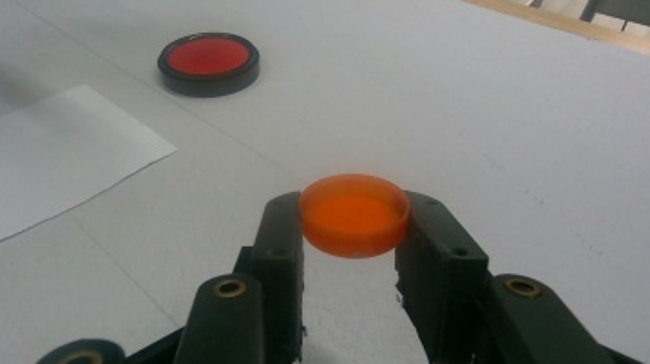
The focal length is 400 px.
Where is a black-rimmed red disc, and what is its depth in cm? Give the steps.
Pixel: (209, 62)
Endpoints: (158, 65), (258, 65)
Apparent size = 258 − 158 = 100 px
Actual size ≈ 6.6 cm
Distance from the camera = focal length × actual size ÷ apparent size = 400 × 6.6 ÷ 100 = 26.4 cm
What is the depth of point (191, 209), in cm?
19.1
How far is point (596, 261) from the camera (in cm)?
17.7
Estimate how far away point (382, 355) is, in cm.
14.6
